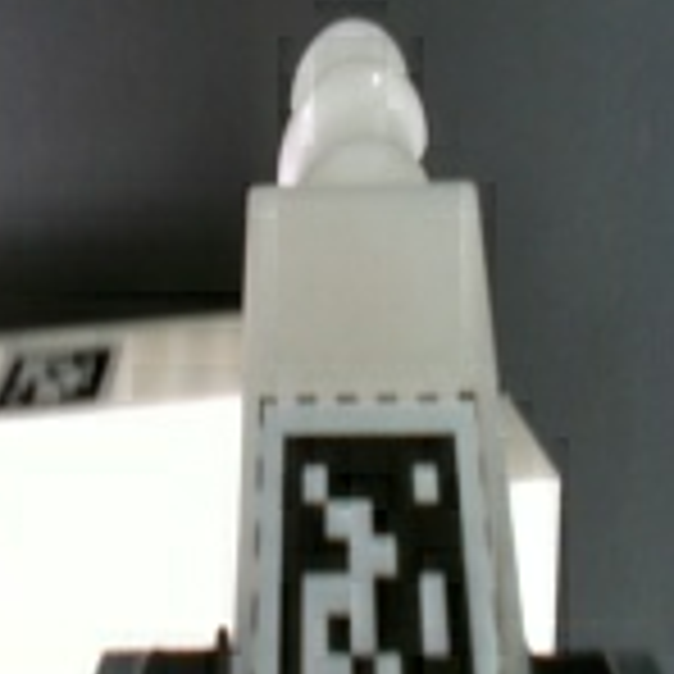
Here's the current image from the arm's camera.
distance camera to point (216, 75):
156 millimetres
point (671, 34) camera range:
170 millimetres
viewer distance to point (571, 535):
193 millimetres
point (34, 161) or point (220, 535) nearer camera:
point (34, 161)
